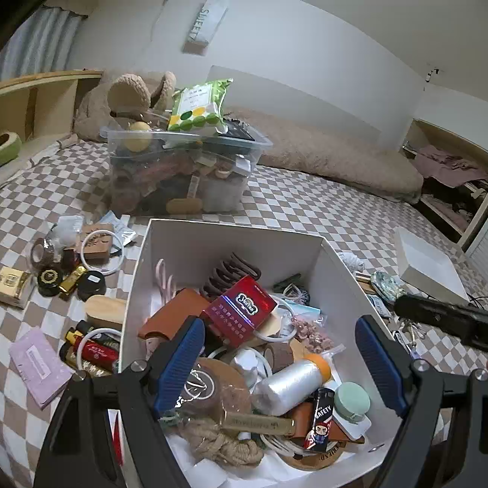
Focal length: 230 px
Query: To keep a tool well away from the orange cap at column 321, row 366, on which side of the red packet at column 239, row 310 should it wait, right or left in the image?
Result: left
Query: Turn the photo upside down with a half-turn. Is the orange cap at column 321, row 366 then to the right or left of the red lighter?
Result: left
Query: If the arm must approach the red packet at column 239, row 310 from the side without crossing over the red lighter in the image, should it come from the left or right?
Result: right
Query: Would a small pan to the right move the wooden block at column 106, row 308 closer to the edge of the picture?
Result: yes
Query: In standard image coordinates, is the x value of the wooden block at column 106, row 308 less than half the image width?
Result: yes
